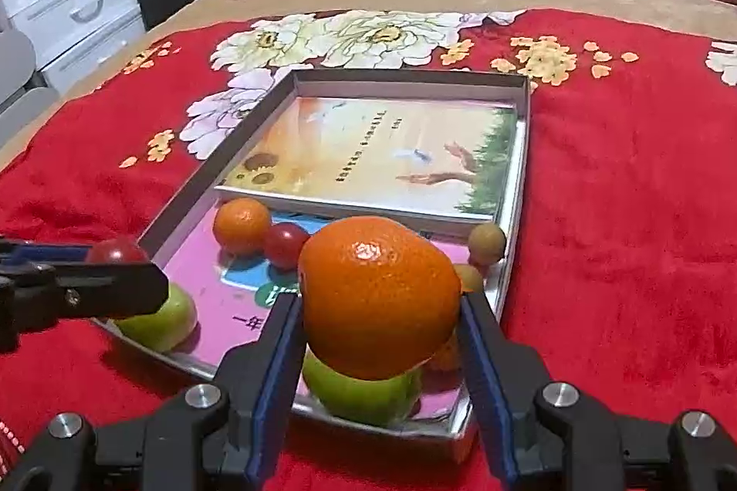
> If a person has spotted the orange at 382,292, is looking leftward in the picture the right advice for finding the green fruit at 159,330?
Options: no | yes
yes
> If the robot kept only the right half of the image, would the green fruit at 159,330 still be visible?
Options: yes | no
no
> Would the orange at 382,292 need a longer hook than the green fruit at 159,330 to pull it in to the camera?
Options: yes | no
no
